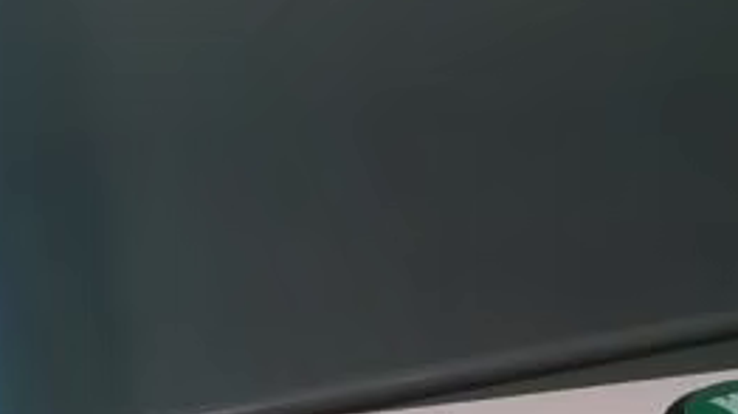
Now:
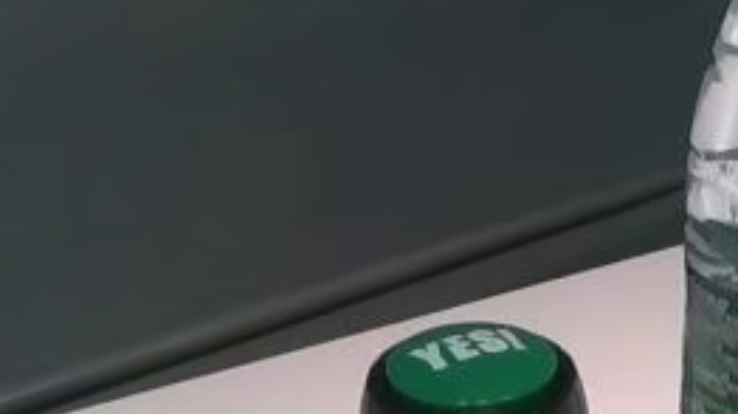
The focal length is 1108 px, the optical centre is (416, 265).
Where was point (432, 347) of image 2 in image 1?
[735, 398]
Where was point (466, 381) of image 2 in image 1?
out of view
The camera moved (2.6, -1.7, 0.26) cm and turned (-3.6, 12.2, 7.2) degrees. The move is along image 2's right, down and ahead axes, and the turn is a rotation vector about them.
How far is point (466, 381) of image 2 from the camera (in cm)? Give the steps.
Same point in image 1: out of view, so can't triangulate
Estimated depth ~ 38.9 cm
